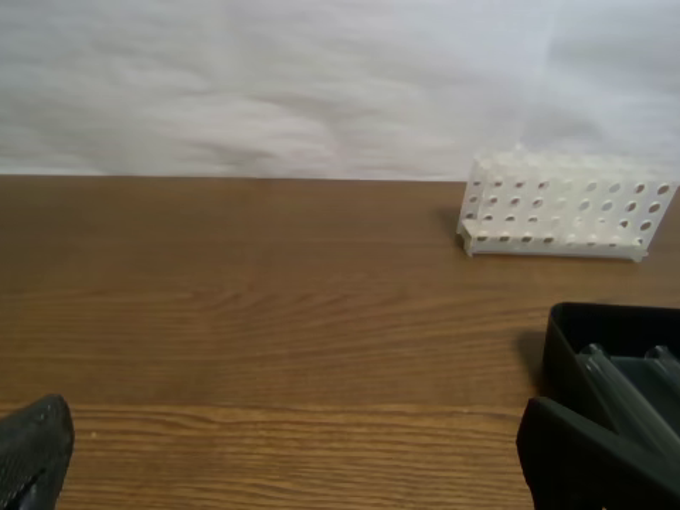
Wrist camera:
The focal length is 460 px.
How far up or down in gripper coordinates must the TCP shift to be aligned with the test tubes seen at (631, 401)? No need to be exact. down by 15cm
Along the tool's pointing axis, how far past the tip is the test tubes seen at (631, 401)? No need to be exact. about 17cm
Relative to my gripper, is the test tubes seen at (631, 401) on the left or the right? right
